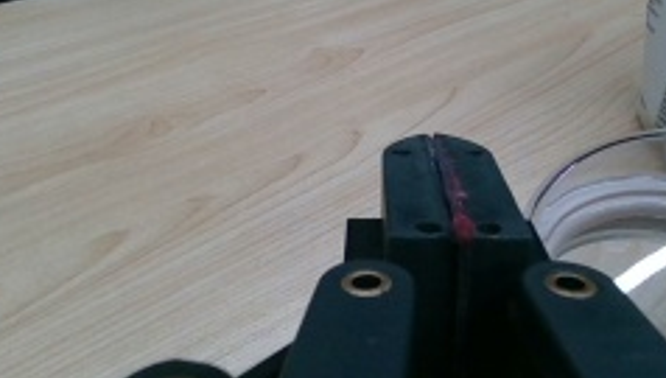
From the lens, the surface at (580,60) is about 0.347 metres away.
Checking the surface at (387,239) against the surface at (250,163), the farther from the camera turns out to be the surface at (250,163).
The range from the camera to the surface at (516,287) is 0.075 metres.
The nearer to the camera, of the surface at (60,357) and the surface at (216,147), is the surface at (60,357).
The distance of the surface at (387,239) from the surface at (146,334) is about 0.165 metres.
